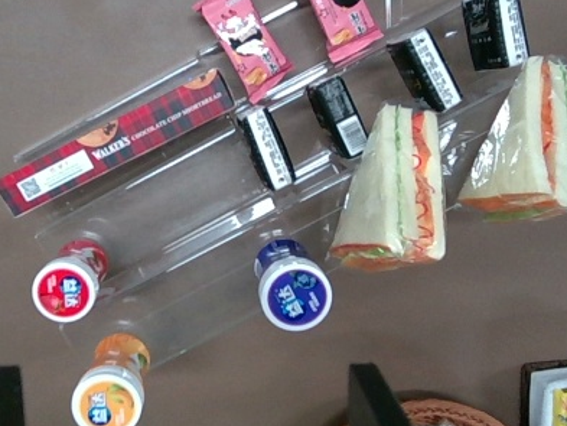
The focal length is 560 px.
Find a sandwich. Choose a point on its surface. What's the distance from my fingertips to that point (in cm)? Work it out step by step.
Where the fingertips would meet: at (190, 369), depth ≈ 15.5 cm
Sandwich: at (390, 224), depth ≈ 40.1 cm
Ahead = object depth − fingertip depth = 40.1 − 15.5 = 24.6 cm
Right of the fingertips ≈ 12.9 cm
Down from the fingertips ≈ -2.0 cm
Straight-line distance = √(ahead² + right² + down²) = √(24.6² + 12.9² + (-2.0)²) = 27.8 cm
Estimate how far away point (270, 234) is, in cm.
64.3
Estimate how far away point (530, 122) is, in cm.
42.7
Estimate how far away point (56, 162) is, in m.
0.518
